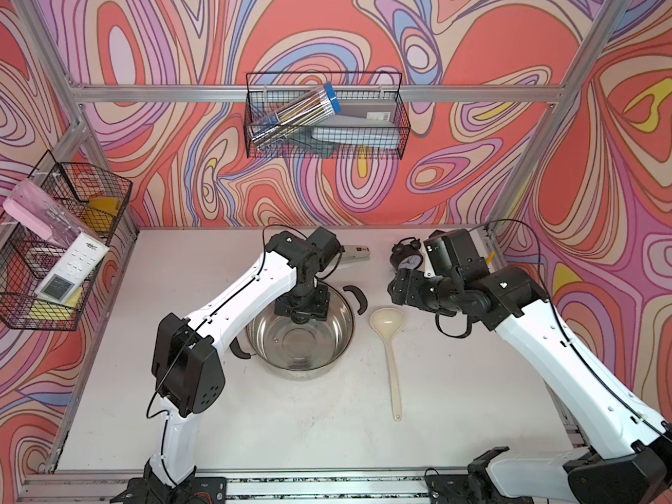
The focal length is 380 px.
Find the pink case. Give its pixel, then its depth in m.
(55, 219), 0.734 m
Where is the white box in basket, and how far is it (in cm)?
(367, 123), 90.0 cm
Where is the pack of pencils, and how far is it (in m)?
(323, 103), 0.790 m
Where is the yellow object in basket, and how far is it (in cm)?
(99, 213), 79.0 cm
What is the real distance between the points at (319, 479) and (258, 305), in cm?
45.2
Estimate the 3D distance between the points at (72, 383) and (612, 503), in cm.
105.6
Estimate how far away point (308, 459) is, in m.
0.80
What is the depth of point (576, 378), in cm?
42.9
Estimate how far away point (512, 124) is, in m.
1.00
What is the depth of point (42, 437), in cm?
82.6
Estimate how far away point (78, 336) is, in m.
0.98
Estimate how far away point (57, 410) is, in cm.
87.6
